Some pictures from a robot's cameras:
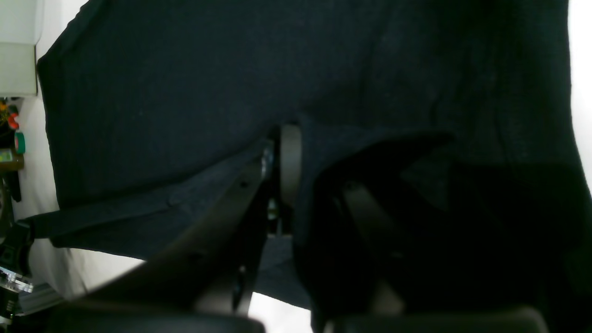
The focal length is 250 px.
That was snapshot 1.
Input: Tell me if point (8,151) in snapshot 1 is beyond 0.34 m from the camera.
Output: Yes
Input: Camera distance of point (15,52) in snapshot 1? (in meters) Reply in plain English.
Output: Its depth is about 0.482 m.
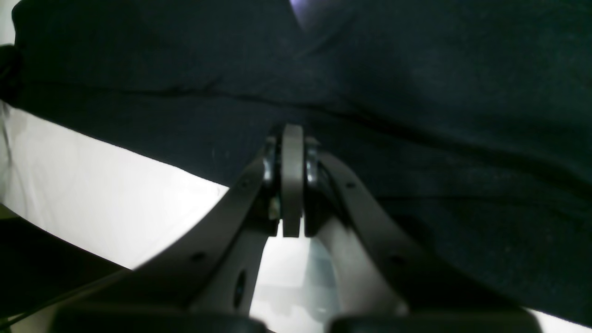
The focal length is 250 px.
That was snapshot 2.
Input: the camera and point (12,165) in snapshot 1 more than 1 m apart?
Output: No
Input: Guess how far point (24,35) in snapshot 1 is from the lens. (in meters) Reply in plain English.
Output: 0.482 m.
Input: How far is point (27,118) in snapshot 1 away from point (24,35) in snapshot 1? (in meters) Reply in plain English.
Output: They're about 0.208 m apart.
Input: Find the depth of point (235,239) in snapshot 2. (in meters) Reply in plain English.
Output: Close to 0.063 m.
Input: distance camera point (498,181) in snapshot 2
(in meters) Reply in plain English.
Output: 0.128 m from the camera.
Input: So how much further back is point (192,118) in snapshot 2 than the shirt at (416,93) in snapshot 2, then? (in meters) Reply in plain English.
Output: Around 0.057 m deeper.
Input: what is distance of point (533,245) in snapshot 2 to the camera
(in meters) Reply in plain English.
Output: Around 0.122 m.
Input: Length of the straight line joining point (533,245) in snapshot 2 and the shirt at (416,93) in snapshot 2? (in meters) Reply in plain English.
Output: Roughly 0.095 m in a straight line.
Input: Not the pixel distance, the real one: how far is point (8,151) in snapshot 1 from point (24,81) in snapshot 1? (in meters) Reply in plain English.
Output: Around 0.278 m.
